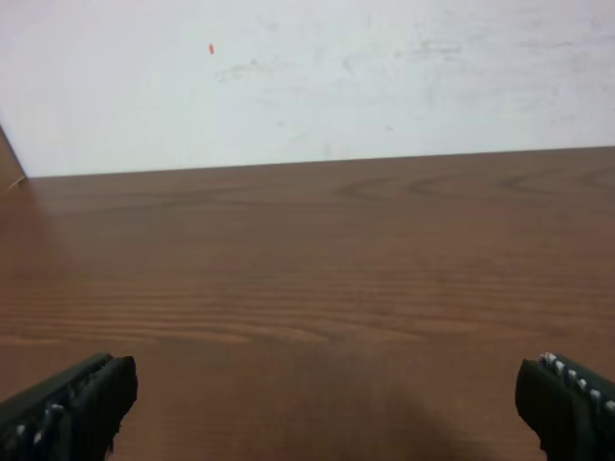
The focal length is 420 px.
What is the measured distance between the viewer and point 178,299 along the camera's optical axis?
38.6 centimetres

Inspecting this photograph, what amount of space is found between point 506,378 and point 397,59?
1.363 feet

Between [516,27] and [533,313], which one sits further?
[516,27]

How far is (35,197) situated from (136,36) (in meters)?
0.28

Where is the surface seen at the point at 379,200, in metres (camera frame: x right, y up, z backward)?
(0.087, 0.036, -0.497)

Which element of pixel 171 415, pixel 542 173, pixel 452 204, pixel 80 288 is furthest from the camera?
pixel 542 173

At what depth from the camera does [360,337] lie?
319mm

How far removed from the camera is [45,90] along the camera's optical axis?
61.0 centimetres

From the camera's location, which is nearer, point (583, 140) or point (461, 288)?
point (461, 288)

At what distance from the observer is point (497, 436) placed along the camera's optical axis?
0.24 m

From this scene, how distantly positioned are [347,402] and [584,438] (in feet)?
0.71

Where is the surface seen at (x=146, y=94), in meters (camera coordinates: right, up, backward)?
(-0.225, 0.192, -0.595)

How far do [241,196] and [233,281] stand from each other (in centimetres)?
17.7

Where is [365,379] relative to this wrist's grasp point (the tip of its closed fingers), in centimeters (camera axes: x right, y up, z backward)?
(3.6, -6.9, -19.0)

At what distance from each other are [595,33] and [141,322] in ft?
1.99

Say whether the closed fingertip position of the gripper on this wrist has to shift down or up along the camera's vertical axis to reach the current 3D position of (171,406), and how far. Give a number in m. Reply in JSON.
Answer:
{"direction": "down", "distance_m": 0.087}

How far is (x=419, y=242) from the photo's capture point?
1.363 ft

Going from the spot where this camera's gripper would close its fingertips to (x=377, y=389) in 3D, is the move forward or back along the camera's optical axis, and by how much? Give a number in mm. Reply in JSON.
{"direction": "forward", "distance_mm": 182}

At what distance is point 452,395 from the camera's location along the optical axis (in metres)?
0.27

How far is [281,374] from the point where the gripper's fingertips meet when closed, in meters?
0.22

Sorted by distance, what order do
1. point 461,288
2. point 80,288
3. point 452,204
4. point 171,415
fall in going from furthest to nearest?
point 452,204 > point 80,288 > point 461,288 > point 171,415

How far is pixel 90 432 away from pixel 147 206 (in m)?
0.50

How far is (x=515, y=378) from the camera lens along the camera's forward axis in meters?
0.27

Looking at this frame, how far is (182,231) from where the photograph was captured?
491 mm

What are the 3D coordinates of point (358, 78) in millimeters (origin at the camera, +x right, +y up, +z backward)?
(68, 202, -552)

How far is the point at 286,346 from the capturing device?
0.32m

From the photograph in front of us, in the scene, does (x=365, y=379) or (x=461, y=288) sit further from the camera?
(x=461, y=288)
